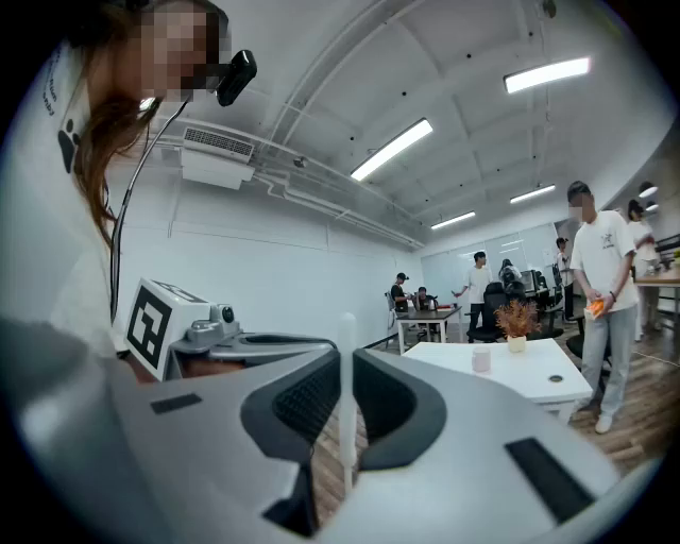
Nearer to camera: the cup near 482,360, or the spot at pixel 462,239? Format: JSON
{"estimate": "cup near 482,360"}
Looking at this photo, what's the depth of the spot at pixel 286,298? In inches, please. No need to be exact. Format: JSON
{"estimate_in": 99}
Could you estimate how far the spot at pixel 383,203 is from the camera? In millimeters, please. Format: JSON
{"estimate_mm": 4134}
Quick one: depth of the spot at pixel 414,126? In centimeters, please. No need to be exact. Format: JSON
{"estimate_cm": 131}
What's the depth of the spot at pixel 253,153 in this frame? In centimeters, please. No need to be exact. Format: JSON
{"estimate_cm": 181}
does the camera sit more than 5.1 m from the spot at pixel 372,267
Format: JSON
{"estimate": false}
